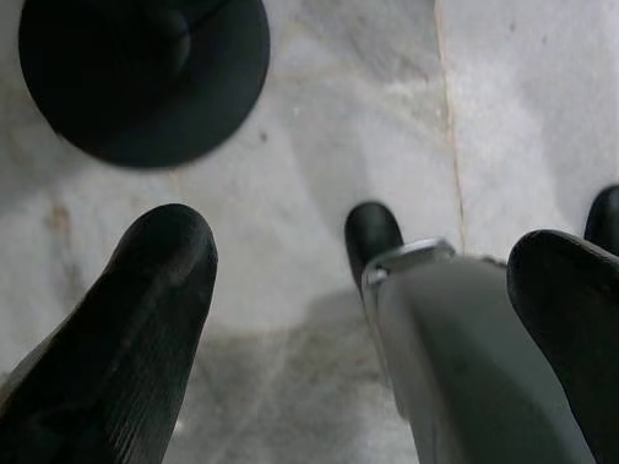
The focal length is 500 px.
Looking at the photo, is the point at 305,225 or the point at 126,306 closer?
the point at 126,306

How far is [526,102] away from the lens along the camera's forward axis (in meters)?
0.597

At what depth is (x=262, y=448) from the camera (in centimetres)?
64.7

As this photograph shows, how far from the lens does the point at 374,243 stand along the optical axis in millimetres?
598

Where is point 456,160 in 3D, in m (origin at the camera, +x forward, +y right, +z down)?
(0.607, 0.181, -0.087)

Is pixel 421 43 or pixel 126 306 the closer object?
pixel 126 306

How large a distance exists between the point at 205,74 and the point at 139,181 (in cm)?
15.5

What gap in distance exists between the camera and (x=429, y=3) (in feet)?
1.950

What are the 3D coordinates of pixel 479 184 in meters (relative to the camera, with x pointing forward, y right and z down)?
(0.608, 0.210, -0.059)

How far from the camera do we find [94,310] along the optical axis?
0.067 meters

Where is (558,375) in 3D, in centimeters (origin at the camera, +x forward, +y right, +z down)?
(8.9, 4.5, 2.6)

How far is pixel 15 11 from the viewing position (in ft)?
2.030

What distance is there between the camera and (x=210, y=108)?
0.604m

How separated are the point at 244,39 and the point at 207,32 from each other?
43 mm

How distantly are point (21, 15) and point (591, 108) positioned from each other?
2.267 ft

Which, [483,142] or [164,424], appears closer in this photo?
[164,424]

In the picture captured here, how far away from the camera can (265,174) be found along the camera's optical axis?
2.033 feet

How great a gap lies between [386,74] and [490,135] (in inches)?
5.84

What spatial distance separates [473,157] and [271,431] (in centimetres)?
42.9

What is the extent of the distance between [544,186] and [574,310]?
58.2 cm

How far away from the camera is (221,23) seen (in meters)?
0.590
